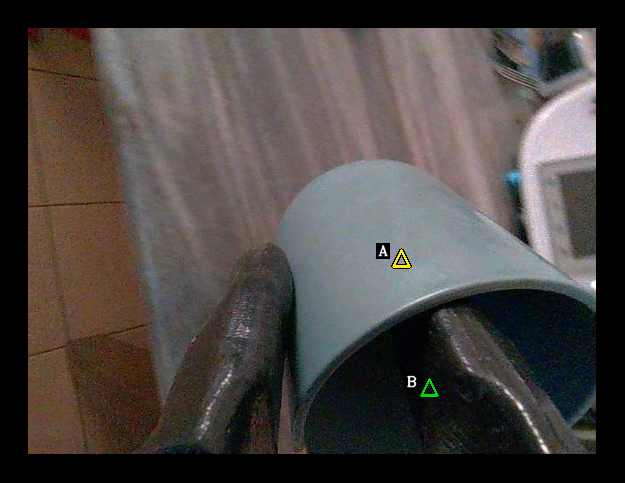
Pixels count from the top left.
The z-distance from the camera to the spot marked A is 7 cm.
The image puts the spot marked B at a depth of 6 cm.
